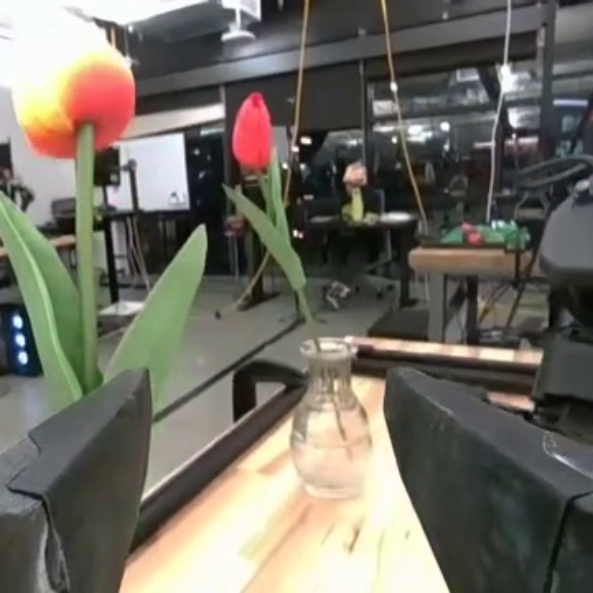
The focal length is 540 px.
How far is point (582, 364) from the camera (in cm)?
31.4
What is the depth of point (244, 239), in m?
5.263
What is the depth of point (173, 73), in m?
5.504
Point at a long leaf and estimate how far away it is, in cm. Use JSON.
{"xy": [274, 239], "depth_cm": 40.4}
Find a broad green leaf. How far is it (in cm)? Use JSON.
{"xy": [145, 351], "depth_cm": 13.1}
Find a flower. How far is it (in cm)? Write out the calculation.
Pixel: (252, 130)
Edge pixels: (252, 94), (252, 168)
Size in pixels = 168 - 94 = 74 px
Actual size ≈ 5.1 cm
Depth = focal length * actual size / size in pixels = 540 * 5.1 / 74 = 37.2 cm
